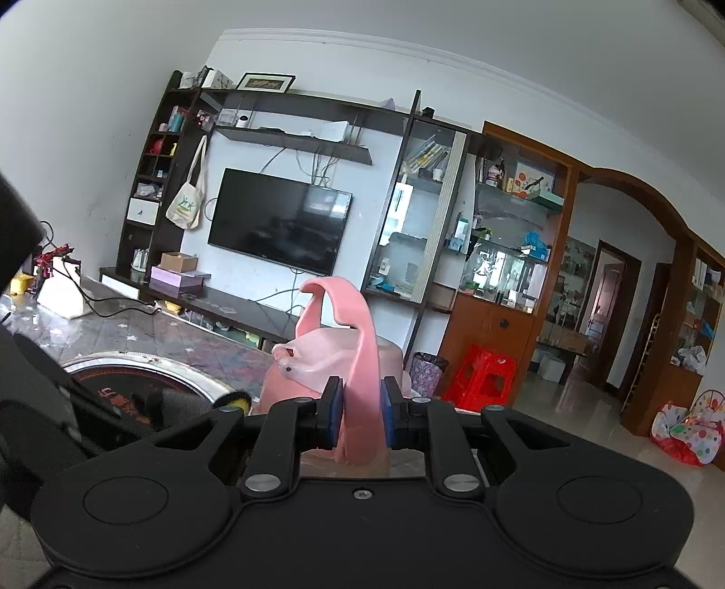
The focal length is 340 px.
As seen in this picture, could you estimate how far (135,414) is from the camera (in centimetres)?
32.7

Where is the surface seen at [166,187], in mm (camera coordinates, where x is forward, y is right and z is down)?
(2216, -1522, -881)

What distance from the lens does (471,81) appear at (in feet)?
7.41

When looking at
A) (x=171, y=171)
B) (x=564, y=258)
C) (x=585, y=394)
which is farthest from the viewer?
(x=564, y=258)

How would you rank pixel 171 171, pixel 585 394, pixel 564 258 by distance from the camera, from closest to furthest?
pixel 171 171
pixel 585 394
pixel 564 258

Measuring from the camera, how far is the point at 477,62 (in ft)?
7.28

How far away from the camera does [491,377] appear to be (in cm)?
214.1

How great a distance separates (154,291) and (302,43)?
240.9cm

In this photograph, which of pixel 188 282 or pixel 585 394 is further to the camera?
pixel 585 394

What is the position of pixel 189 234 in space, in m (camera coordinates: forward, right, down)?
(2.564, -1.461, -0.558)

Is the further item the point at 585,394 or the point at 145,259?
the point at 585,394

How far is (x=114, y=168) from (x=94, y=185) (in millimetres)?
235

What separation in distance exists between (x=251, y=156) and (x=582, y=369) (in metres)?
5.34

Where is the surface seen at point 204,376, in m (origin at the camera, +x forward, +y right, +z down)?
(0.488, -0.251, 0.120)

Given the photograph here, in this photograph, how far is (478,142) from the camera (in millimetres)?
2110

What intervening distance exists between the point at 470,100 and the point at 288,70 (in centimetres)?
153.5

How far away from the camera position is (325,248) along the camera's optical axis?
2475 millimetres

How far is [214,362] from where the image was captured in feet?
1.78

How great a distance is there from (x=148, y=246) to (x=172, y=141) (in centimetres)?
88.8

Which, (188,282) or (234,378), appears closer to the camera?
(234,378)

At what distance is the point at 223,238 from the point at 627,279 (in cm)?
553.1

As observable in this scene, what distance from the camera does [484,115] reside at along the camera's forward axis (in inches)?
90.47

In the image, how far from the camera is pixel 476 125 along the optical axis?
2.31 metres
